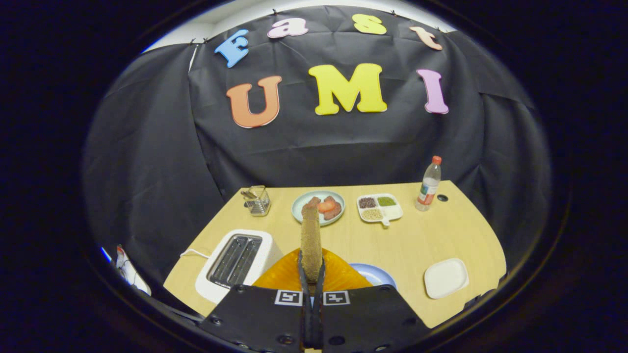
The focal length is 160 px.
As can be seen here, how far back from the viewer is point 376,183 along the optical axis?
846mm

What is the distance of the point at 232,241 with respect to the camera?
0.901 feet

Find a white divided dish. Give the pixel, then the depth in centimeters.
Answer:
(379, 208), 54.4 centimeters

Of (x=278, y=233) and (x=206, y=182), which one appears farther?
(x=206, y=182)

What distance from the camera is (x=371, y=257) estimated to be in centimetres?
37.0

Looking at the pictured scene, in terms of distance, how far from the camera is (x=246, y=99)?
669 mm

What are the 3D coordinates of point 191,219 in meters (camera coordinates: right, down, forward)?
(-0.752, 0.271, 0.669)

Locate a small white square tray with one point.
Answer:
(445,278)

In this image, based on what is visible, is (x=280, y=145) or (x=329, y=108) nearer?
(x=329, y=108)

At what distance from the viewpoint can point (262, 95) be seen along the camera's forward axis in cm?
66.5

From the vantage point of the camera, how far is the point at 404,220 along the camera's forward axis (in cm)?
48.9

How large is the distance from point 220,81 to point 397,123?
104.0cm

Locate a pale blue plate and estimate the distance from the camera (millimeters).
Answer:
[375, 274], 300 millimeters

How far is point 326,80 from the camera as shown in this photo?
617 millimetres

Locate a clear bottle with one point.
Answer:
[429,184]

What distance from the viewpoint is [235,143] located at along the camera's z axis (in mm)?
766

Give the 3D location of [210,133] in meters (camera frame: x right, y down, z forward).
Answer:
(-0.618, -0.305, 0.711)

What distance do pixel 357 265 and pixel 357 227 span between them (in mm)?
181

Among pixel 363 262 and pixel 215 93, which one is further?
pixel 215 93

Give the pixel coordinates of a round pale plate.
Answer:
(319, 207)

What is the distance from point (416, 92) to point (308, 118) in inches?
23.52

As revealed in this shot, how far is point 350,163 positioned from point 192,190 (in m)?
0.920

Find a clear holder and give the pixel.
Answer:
(257, 200)
